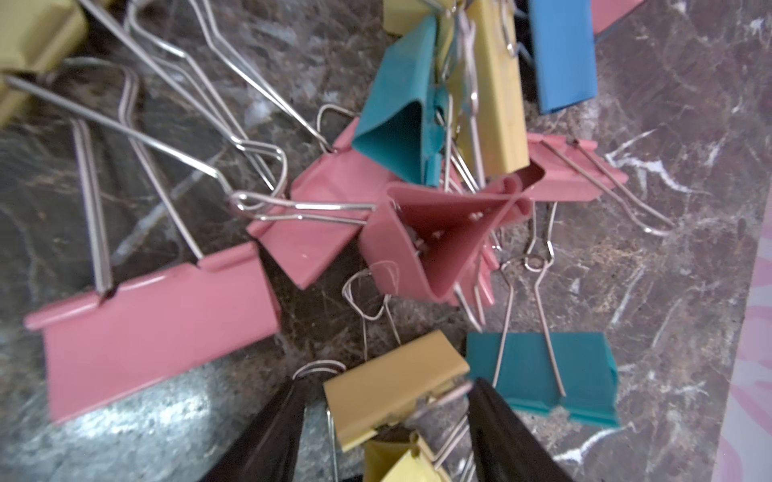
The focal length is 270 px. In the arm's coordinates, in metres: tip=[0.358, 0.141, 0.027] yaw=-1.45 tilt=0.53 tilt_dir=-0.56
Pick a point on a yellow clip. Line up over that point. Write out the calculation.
Yellow clip: at (374, 395)
Where the gripper would land: (384, 395)
Gap right in the image ≈ -0.005 m
Gap up in the image ≈ 0.004 m
Image right, in the arm's axes = (cos(yaw), sin(yaw)) = (cos(-1.45), sin(-1.45)) = (0.121, -0.993)
Image up, in the arm's axes = (-sin(yaw), cos(yaw)) = (0.993, 0.121)
Move = gap right * image right + gap up * image up = -0.005 * (0.121, -0.993) + 0.004 * (0.993, 0.121) = (0.003, 0.005) m
New position = tip + move = (0.358, 0.141) + (0.003, 0.005) = (0.361, 0.146) m
Length of the move = sqrt(0.003^2 + 0.005^2) = 0.006 m
Already lined up (within 0.02 m)? 0.006 < 0.02, so yes
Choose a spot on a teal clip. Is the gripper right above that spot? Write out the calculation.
Teal clip: at (601, 380)
Where the gripper would land: (384, 395)
Gap right in the image ≈ 0.058 m
Gap up in the image ≈ 0.013 m
Image right, in the arm's axes = (cos(yaw), sin(yaw)) = (cos(-1.45), sin(-1.45)) = (0.121, -0.993)
Image up, in the arm's axes = (-sin(yaw), cos(yaw)) = (0.993, 0.121)
Move = gap right * image right + gap up * image up = 0.058 * (0.121, -0.993) + 0.013 * (0.993, 0.121) = (0.020, -0.056) m
New position = tip + move = (0.358, 0.141) + (0.020, -0.056) = (0.378, 0.085) m
Length of the move = sqrt(0.020^2 + (-0.056)^2) = 0.059 m
Lined up (within 0.02 m)? 0.059 >= 0.02, so no
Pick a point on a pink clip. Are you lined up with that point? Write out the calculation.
Pink clip: at (344, 178)
Where the gripper would land: (384, 395)
Gap right in the image ≈ -0.015 m
Gap up in the image ≈ 0.069 m
Image right, in the arm's axes = (cos(yaw), sin(yaw)) = (cos(-1.45), sin(-1.45)) = (0.121, -0.993)
Image up, in the arm's axes = (-sin(yaw), cos(yaw)) = (0.993, 0.121)
Move = gap right * image right + gap up * image up = -0.015 * (0.121, -0.993) + 0.069 * (0.993, 0.121) = (0.067, 0.023) m
New position = tip + move = (0.358, 0.141) + (0.067, 0.023) = (0.425, 0.164) m
Length of the move = sqrt(0.067^2 + 0.023^2) = 0.071 m
Lined up (within 0.02 m)? 0.071 >= 0.02, so no
